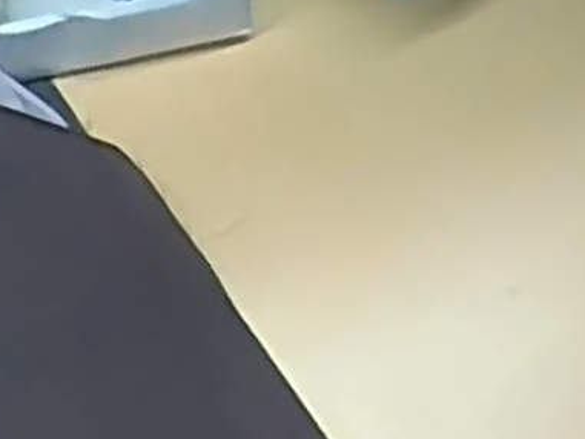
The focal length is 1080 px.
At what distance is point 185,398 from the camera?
15.97 inches

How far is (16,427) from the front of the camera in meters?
0.377

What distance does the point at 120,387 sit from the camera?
399 mm

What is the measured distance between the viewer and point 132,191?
1.486ft

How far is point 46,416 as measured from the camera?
38.3 centimetres

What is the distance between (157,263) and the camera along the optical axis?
0.430m

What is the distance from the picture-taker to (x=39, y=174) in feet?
1.445

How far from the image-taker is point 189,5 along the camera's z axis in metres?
0.504
